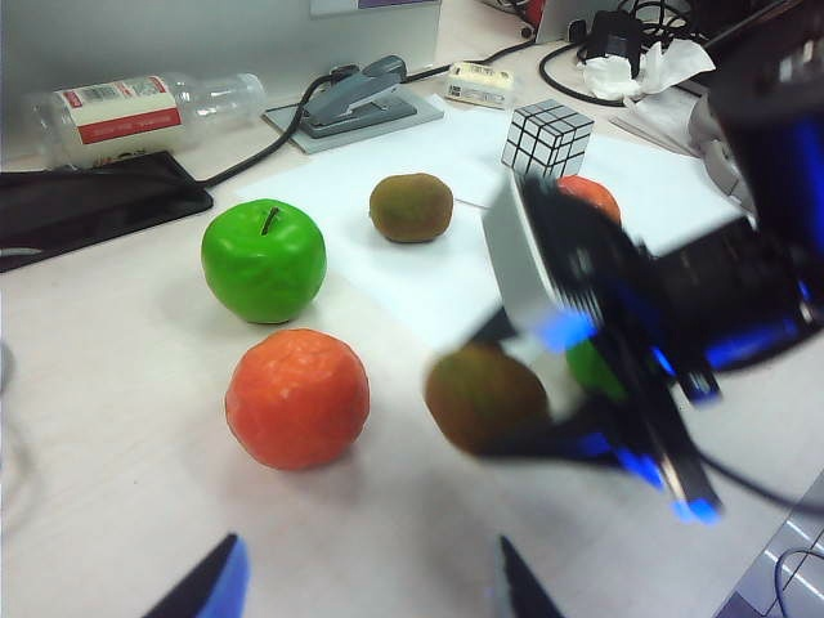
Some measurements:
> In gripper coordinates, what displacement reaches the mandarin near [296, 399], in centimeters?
left: 5.5 centimeters, down: 9.9 centimeters, forward: 16.6 centimeters
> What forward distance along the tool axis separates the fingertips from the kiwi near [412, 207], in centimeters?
38.1 centimeters
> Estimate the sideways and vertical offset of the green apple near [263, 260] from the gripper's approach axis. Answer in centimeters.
left: 9.3 centimeters, down: 7.0 centimeters
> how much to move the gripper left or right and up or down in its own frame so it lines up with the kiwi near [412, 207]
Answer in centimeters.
left: 0.3 centimeters, down: 7.4 centimeters
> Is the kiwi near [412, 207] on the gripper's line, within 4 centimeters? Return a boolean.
false
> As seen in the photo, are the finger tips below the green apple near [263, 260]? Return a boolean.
true
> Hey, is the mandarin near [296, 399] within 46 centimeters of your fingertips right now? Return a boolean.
true
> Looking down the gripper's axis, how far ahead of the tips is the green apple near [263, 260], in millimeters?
267 millimeters
